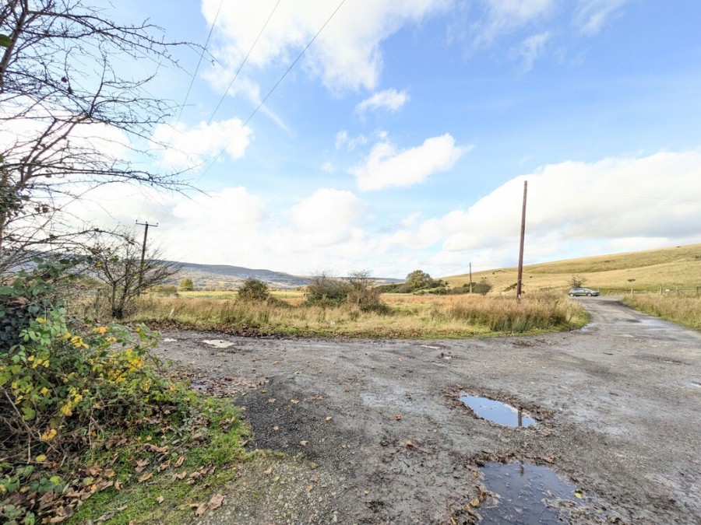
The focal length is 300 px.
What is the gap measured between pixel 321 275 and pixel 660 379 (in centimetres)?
1764

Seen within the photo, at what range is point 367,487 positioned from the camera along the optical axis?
288 centimetres

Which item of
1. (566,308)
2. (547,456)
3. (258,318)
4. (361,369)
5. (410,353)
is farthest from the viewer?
(566,308)

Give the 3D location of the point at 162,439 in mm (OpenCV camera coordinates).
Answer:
(-2174, 2052, 3461)

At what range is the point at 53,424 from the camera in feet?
9.55

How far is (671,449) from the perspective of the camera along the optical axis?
3.75 metres

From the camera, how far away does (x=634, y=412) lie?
4.88 m

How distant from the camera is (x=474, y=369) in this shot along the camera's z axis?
7.32 meters

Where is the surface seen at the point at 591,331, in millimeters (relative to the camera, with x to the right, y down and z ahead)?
(11162, 3210, 13867)

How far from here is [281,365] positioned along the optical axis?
6898 mm

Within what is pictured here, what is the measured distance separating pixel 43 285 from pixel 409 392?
535 centimetres

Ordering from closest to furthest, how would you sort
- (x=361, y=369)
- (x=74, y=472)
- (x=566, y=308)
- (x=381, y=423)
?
(x=74, y=472) < (x=381, y=423) < (x=361, y=369) < (x=566, y=308)

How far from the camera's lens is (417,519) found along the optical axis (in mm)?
2508

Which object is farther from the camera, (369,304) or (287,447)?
(369,304)

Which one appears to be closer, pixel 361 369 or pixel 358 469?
pixel 358 469

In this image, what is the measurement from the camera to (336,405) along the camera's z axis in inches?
187

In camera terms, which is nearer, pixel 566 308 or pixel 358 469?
pixel 358 469

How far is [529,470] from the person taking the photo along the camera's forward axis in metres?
3.26

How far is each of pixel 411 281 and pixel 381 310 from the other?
131ft

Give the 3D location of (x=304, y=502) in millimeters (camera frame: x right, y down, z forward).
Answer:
(-416, 2151, 2686)

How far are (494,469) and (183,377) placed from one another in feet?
17.9

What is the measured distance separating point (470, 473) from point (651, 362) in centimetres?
854

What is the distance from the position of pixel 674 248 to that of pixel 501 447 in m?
109
